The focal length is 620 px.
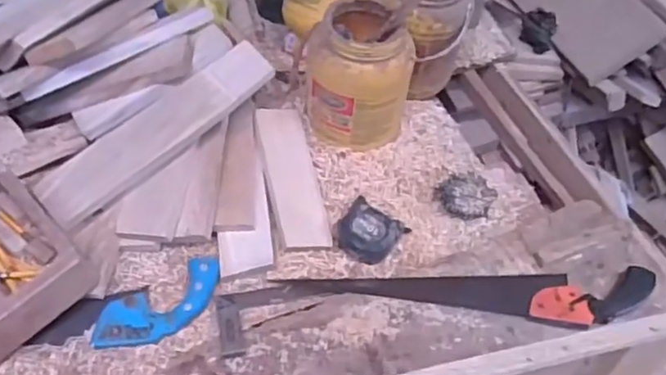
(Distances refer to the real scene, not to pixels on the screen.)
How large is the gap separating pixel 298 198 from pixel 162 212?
198 millimetres

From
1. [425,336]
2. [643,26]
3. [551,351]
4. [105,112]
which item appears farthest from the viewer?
[643,26]

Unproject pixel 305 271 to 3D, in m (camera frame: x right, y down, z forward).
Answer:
(-0.039, 0.119, 0.874)

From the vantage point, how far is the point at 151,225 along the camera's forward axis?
32.54 inches

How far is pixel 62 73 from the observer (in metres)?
0.870

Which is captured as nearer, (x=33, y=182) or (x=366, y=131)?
(x=33, y=182)

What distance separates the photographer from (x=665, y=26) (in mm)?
1330

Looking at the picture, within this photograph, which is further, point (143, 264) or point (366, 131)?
point (366, 131)

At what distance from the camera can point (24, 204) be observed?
0.749 meters

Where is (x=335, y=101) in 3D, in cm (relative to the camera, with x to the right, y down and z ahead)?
(0.3, -12.6, 90.7)

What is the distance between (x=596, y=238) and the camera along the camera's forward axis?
883 mm

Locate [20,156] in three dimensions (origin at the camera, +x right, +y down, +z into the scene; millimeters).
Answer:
(-425, -42, 840)

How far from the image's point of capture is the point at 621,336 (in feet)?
1.863

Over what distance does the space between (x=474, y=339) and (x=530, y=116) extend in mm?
500

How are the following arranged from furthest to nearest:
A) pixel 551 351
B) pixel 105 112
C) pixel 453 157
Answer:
pixel 453 157, pixel 105 112, pixel 551 351

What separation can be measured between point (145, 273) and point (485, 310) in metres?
0.462

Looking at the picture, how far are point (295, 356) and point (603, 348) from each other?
36.9 cm

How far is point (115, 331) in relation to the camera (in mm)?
783

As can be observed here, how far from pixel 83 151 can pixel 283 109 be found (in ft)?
0.989

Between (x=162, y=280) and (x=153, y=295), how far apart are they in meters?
0.024

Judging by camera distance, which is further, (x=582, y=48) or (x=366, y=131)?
(x=582, y=48)

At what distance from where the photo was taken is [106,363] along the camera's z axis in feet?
2.486

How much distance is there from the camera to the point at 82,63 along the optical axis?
0.884 m
